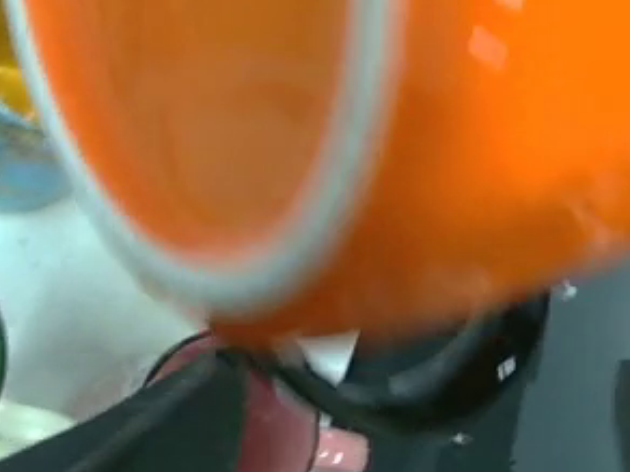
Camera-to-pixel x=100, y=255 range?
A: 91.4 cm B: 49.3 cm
B
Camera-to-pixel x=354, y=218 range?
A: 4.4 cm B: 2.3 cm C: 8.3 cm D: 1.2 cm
C
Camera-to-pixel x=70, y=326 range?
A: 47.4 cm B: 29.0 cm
A
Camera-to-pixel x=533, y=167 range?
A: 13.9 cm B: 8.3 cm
B
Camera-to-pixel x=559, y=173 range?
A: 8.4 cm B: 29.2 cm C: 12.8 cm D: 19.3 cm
A
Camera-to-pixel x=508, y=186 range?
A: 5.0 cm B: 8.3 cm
B
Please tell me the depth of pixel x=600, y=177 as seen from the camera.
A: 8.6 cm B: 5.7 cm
A
